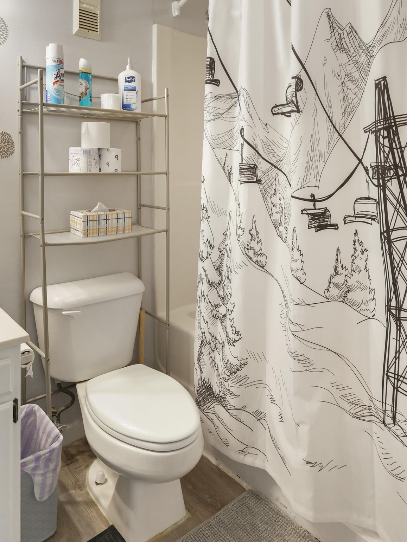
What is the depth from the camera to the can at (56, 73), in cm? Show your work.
Edge pixels: (54, 43), (54, 103)
Real size across the view ~ 23.7 cm
Size in the image = 103 - 43 = 60 px
Focal length ~ 370 px
Depth = focal length * real size / size in the image = 370 * 23.7 / 60 = 146.2 cm
